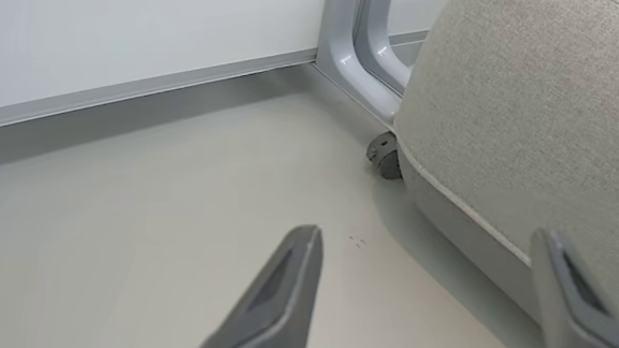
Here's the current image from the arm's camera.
How much further away from here is the small caster at [379, 156] than pixel [613, 217]? Report lengths in centimetres.

29.3cm.

distance from camera to pixel [30, 132]? Report lengths in centimetres.

62.1cm.

Say which is more distant from the camera: pixel [124, 274] or pixel [472, 111].

Pixel [124, 274].

What distance separates pixel [13, 163] from the camera? Report lengths in centimetres.

58.5cm.

Say how much deeper pixel [400, 57] sits than pixel [24, 187]. Report lengths in centimetres.

23.1cm.

